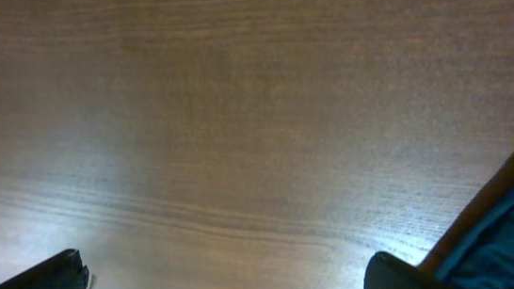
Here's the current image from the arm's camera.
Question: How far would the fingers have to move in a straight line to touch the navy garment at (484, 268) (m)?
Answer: 0.232 metres from the fingertips.

